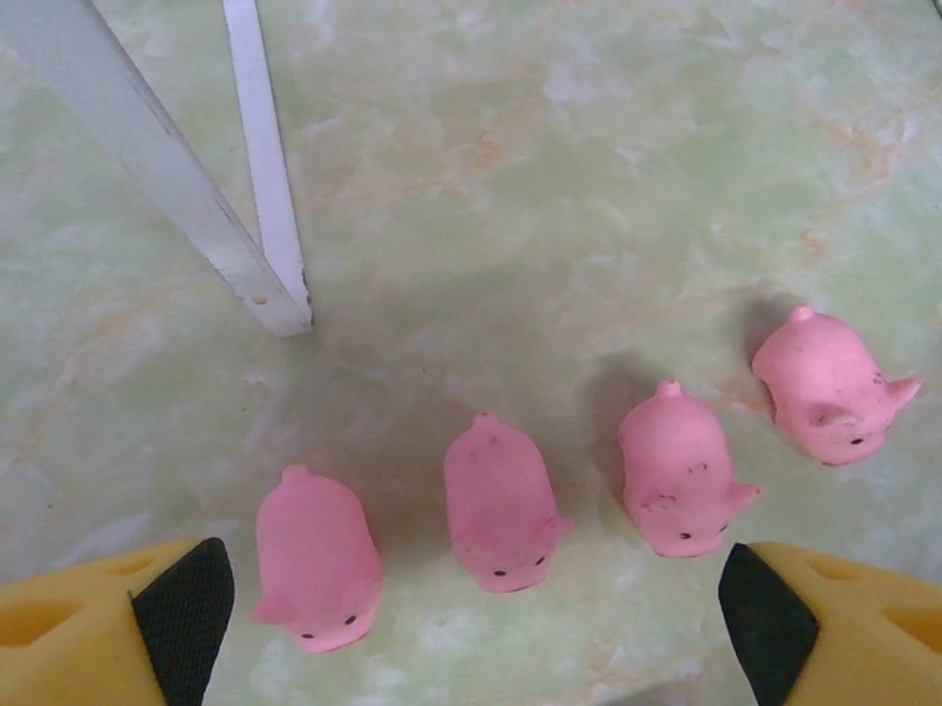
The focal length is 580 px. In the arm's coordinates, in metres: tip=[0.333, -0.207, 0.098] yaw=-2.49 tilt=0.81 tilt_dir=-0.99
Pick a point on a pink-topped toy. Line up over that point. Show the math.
Pink-topped toy: pixel (835, 400)
Spot straight below the gripper: (461, 531)
Error right in the picture ≈ 0.108 m
Error up in the picture ≈ 0.037 m
Picture right, in the arm's axes = (cos(yaw), sin(yaw)) = (cos(-2.49), sin(-2.49)) = (-0.795, -0.606)
Picture up, in the arm's axes = (-sin(yaw), cos(yaw)) = (0.606, -0.795)
Move = error right × picture right + error up × picture up = 0.108 × (-0.795, -0.606) + 0.037 × (0.606, -0.795) = (-0.063, -0.095) m
New position = tip + move = (0.333, -0.207) + (-0.063, -0.095) = (0.270, -0.302) m
Distance to move = √((-0.063)² + (-0.095)²) = 0.114 m
Lined up to begin with (within 0.02 m)? 0.114 ≥ 0.02, so no
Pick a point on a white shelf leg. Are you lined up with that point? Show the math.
White shelf leg: pixel (61, 37)
Spot straight below the gripper: (461, 531)
Error right in the picture ≈ -0.056 m
Error up in the picture ≈ 0.059 m
Picture right, in the arm's axes = (cos(yaw), sin(yaw)) = (cos(-2.49), sin(-2.49)) = (-0.795, -0.606)
Picture up, in the arm's axes = (-sin(yaw), cos(yaw)) = (0.606, -0.795)
Move = error right × picture right + error up × picture up = -0.056 × (-0.795, -0.606) + 0.059 × (0.606, -0.795) = (0.080, -0.013) m
New position = tip + move = (0.333, -0.207) + (0.080, -0.013) = (0.413, -0.220) m
Distance to move = √(0.080² + (-0.013)²) = 0.081 m
Lined up (within 0.02 m)? 0.081 ≥ 0.02, so no
